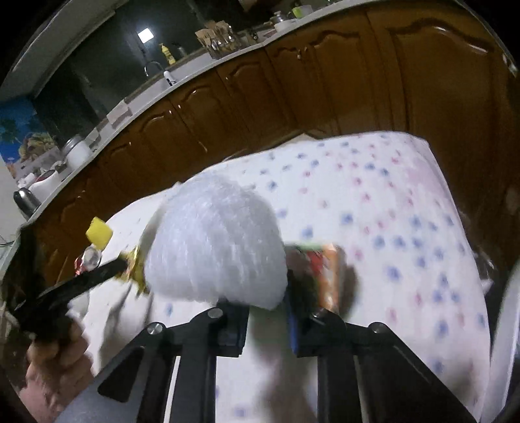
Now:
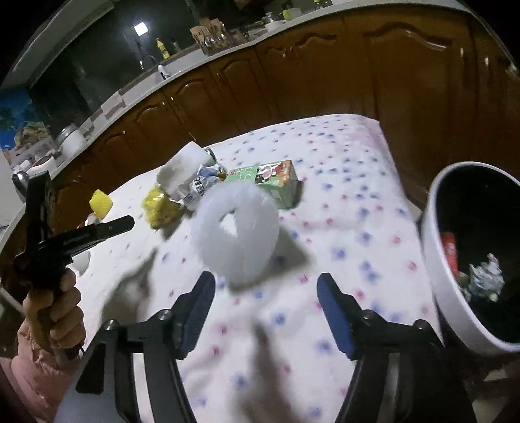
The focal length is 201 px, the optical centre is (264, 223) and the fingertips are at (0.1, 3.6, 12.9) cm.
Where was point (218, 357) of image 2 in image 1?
out of view
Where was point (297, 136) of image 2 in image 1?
[337, 168]
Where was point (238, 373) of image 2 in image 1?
out of view
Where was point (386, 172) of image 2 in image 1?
[465, 247]
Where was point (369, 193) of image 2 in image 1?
[450, 290]
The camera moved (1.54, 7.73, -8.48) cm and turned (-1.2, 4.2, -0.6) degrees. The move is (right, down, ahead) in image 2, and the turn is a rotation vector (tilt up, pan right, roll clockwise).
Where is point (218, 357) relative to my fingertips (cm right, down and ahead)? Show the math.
In image 1: out of view, so can't triangulate
Depth by eye ~ 13.4 cm
Right of the camera ~ -3.7 cm
Down from the camera ~ 11.0 cm
From the fingertips = (right, down, depth) - fingertips = (-3.7, 11.0, 13.4) - (0.1, 3.6, 12.9) = (-3.8, 7.4, 0.5) cm
Between the fingers? no
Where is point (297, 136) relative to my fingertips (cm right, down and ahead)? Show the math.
In image 1: (337, 168)
Lens distortion: too large to triangulate
Depth by eye ~ 31.5 cm
Right of the camera ~ 5.8 cm
Down from the camera ~ -14.8 cm
From the fingertips = (right, down, depth) - fingertips = (5.8, -14.8, 31.5) - (0.1, 3.6, 12.9) = (5.7, -18.4, 18.6) cm
Between the fingers? no
